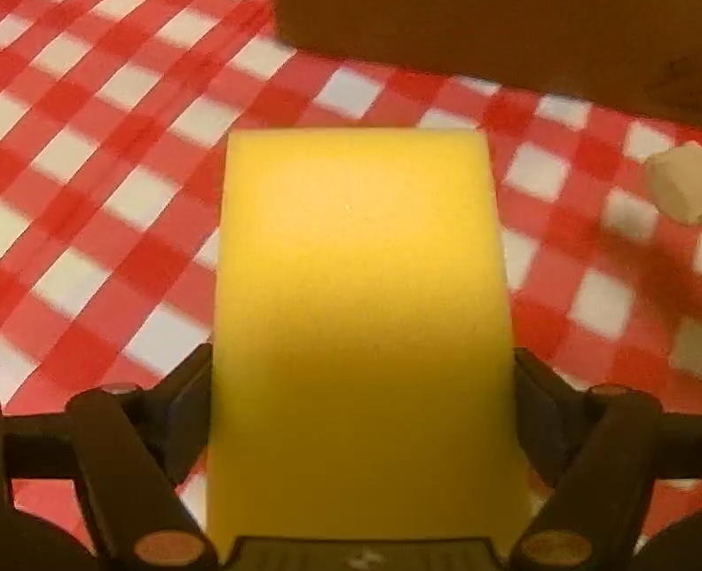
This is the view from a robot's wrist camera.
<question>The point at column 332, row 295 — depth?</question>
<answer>Somewhere near 14.1 cm.</answer>
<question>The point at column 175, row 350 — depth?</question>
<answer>Somewhere near 26.7 cm.</answer>
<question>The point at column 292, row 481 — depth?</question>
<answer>Somewhere near 13.0 cm.</answer>
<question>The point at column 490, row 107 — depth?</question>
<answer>Somewhere near 34.0 cm.</answer>
